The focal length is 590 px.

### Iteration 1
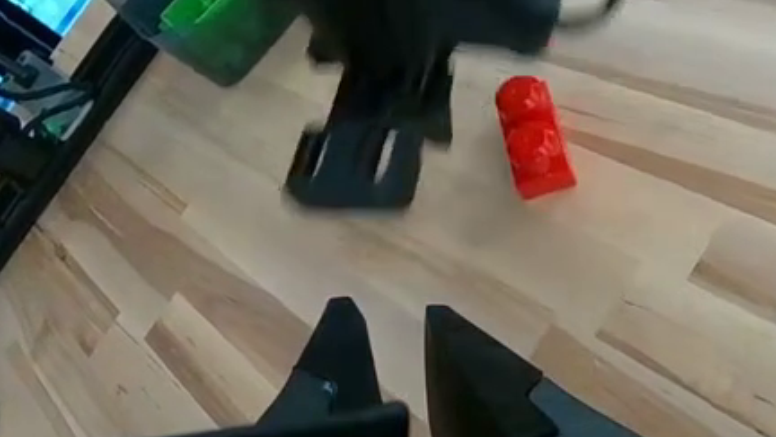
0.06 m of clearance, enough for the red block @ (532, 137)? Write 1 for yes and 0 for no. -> 1
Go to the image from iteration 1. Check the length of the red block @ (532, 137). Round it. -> 0.07 m.

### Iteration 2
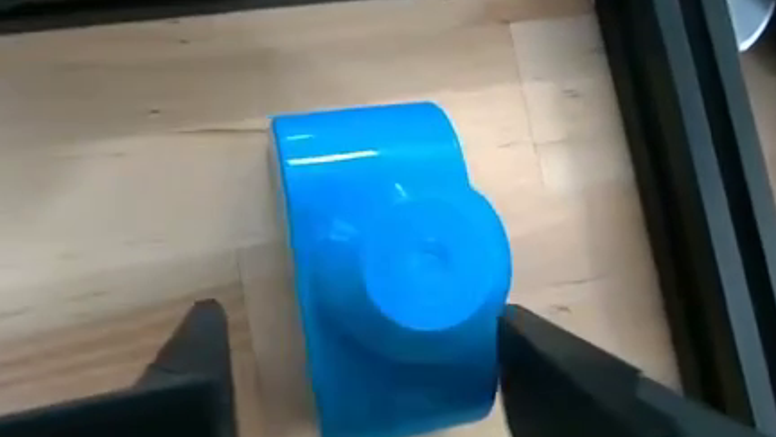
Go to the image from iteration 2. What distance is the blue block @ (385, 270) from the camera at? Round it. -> 0.08 m.
